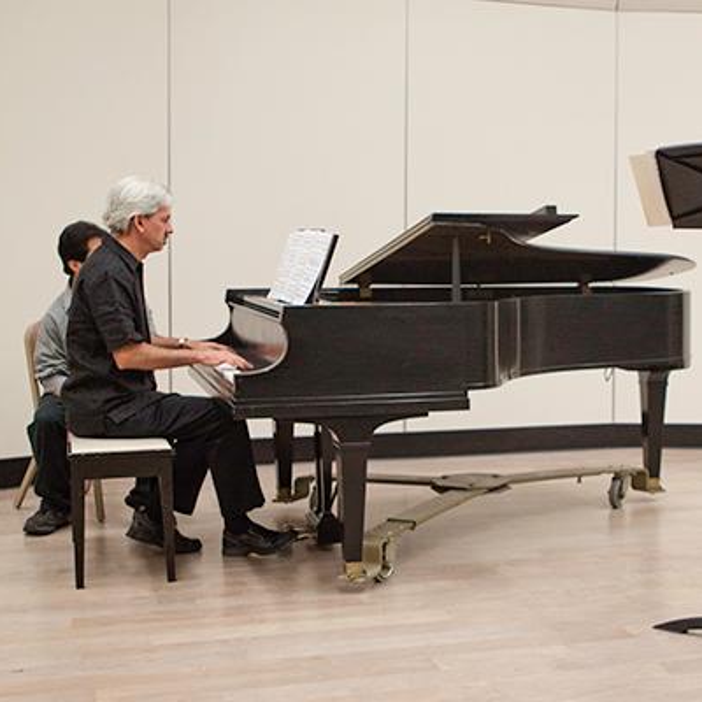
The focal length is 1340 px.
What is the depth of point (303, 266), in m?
4.375
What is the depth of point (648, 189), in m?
3.521
